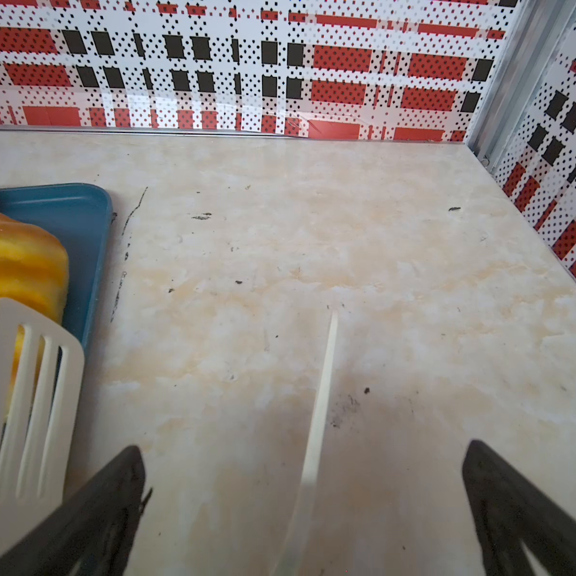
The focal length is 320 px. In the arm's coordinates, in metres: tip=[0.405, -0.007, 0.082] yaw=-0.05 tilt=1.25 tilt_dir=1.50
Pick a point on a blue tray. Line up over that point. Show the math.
Blue tray: at (71, 209)
Spot straight below the gripper: (286, 520)
Gap right in the picture: about -0.183 m
Gap up in the picture: about 0.197 m
Picture right, in the arm's axes = (cos(yaw), sin(yaw)) = (cos(-0.05), sin(-0.05)) = (0.999, -0.050)
Picture up, in the arm's axes = (-sin(yaw), cos(yaw)) = (0.050, 0.999)
Move = gap right * picture right + gap up * picture up = -0.183 * (0.999, -0.050) + 0.197 * (0.050, 0.999) = (-0.173, 0.206) m
Target = tip + move = (0.405, -0.007) + (-0.173, 0.206) = (0.232, 0.199) m
Distance to move = sqrt((-0.173)^2 + 0.206^2) = 0.269 m
Lined up before the move (within 0.02 m)? 0.269 >= 0.02, so no
